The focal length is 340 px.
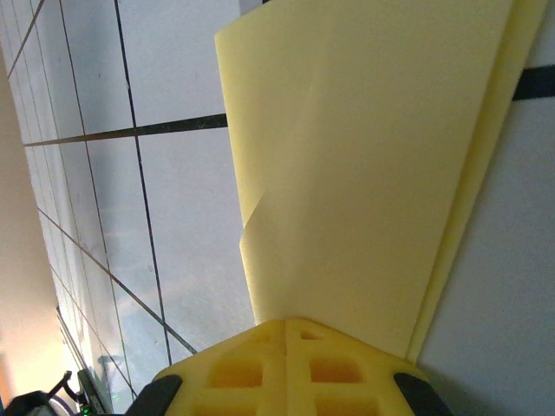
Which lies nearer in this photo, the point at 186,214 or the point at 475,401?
the point at 475,401

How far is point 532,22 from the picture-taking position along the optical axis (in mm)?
44

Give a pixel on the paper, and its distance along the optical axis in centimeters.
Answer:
[364, 173], 6.8 centimeters

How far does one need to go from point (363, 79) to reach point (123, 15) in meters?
0.128

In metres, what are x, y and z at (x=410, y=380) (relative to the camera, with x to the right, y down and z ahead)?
(0.024, 0.030, 0.060)

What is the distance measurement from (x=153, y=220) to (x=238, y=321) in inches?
2.81

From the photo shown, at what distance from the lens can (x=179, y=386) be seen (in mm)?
61

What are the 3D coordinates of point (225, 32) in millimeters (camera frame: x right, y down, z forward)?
(-14, -47, 90)

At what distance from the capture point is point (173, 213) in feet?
0.470

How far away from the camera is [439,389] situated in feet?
0.214

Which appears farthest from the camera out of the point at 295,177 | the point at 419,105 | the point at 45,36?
the point at 45,36

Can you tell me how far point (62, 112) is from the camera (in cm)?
27.1

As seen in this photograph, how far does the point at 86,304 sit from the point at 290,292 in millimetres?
359

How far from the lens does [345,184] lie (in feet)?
0.236

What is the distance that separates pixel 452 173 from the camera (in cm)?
5.6

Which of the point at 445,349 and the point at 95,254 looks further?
the point at 95,254

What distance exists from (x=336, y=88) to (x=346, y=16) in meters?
0.013

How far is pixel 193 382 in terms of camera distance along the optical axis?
0.203 feet
